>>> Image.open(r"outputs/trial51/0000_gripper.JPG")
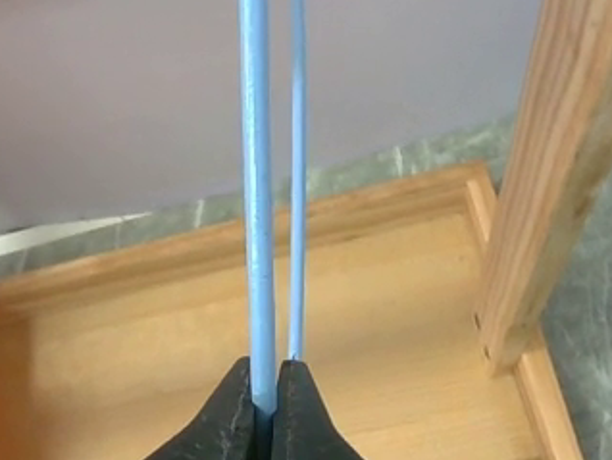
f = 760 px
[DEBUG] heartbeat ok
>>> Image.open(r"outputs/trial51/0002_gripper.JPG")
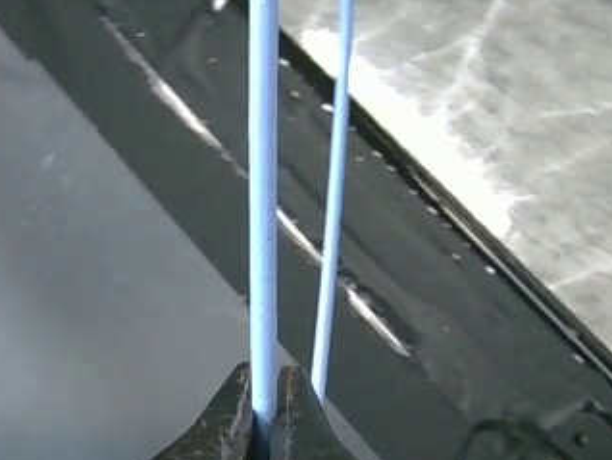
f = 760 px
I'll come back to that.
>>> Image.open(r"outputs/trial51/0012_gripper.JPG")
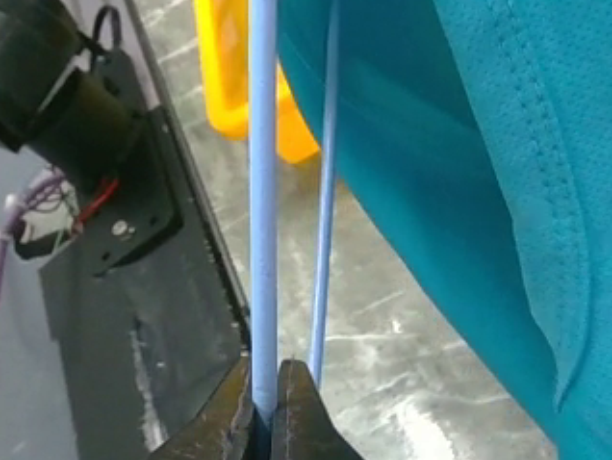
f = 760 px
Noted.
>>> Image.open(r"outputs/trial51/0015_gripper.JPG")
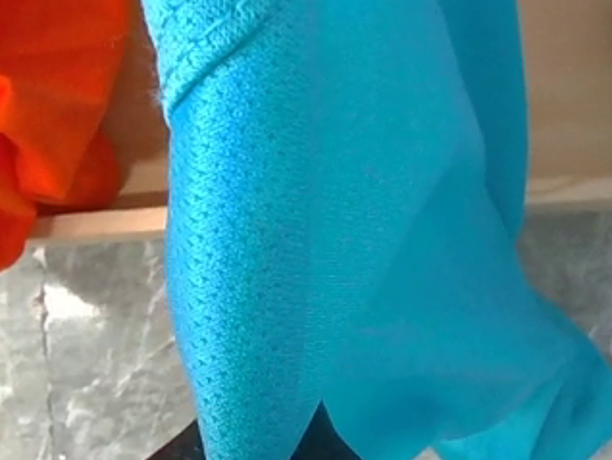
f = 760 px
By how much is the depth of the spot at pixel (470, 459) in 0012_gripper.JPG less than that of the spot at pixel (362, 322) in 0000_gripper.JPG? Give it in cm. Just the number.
23.1
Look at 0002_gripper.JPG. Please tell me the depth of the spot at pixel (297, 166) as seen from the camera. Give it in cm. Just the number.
41.9
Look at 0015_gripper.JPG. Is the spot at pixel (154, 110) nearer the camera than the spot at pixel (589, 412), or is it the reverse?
spot at pixel (589, 412)
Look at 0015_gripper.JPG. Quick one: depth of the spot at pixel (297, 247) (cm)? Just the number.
8.6
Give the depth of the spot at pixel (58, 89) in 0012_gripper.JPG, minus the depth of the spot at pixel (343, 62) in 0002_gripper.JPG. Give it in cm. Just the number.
7.8
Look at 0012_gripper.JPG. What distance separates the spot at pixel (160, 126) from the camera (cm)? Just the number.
52.6
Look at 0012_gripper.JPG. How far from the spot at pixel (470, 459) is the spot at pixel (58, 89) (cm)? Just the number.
33.3
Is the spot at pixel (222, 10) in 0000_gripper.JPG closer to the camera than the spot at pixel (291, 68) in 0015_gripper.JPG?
no
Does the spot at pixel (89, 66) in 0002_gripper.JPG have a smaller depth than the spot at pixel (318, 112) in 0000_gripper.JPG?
yes
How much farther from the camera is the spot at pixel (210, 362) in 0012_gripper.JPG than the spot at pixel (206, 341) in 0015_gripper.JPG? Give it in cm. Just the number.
31.9
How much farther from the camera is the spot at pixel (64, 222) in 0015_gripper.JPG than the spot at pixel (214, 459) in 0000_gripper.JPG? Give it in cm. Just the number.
44.5
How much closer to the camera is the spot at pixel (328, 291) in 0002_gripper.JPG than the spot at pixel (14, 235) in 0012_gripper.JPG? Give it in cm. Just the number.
15.2
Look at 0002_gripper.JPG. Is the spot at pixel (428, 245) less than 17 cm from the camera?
no
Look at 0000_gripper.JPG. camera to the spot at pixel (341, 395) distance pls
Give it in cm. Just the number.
52.0
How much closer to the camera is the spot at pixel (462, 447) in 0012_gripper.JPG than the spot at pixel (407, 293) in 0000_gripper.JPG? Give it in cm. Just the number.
23.2
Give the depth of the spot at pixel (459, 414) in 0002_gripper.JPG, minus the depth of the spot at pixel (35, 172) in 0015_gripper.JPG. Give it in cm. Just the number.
-9.6
